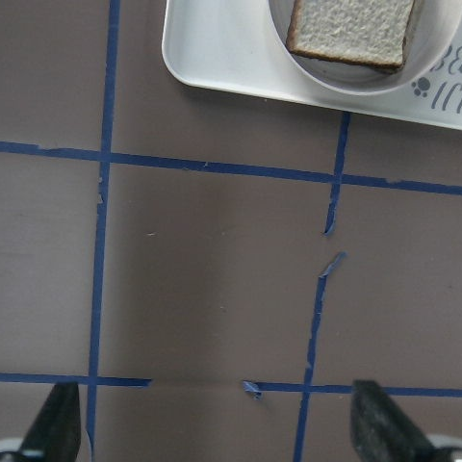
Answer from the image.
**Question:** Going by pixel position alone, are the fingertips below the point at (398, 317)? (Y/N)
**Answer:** Y.

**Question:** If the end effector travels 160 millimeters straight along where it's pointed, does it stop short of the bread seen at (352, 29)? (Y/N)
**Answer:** Y

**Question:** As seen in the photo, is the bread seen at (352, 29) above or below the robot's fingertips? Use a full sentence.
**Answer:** In the photo, the bread seen at (352, 29) is above the robot's fingertips.

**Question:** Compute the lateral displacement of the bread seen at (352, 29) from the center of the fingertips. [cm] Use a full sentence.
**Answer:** Measured sideways from the fingers, the position of the bread seen at (352, 29) is 14.8 centimeters to the right.

